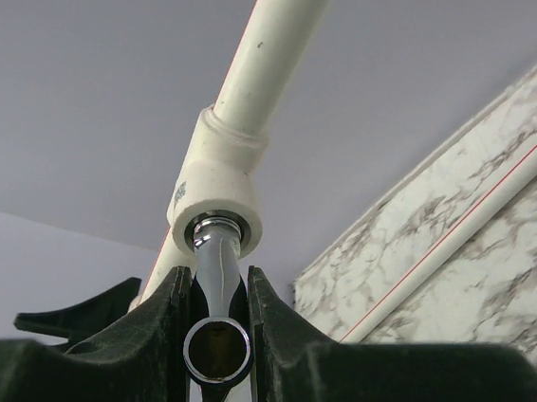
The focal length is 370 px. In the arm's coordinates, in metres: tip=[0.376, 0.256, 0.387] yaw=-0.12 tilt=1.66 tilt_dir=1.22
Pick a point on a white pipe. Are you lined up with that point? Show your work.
White pipe: at (281, 27)
Going straight down, the gripper lands: right of the image
Gap right in the image ≈ 0.087 m, ignoring height (the point only appears left of the landing spot because of the viewpoint)
Gap up in the image ≈ 0.042 m
Image right, in the arm's axes = (cos(yaw), sin(yaw)) = (cos(-0.12), sin(-0.12)) = (0.993, -0.120)
Image up, in the arm's axes = (-sin(yaw), cos(yaw)) = (0.120, 0.993)
Move = gap right × image right + gap up × image up = 0.087 × (0.993, -0.120) + 0.042 × (0.120, 0.993) = (0.091, 0.031) m
Target = tip + move = (0.376, 0.256) + (0.091, 0.031) = (0.467, 0.287) m
Distance to move = √(0.091² + 0.031²) = 0.096 m
Lined up (within 0.02 m)? 0.096 ≥ 0.02, so no
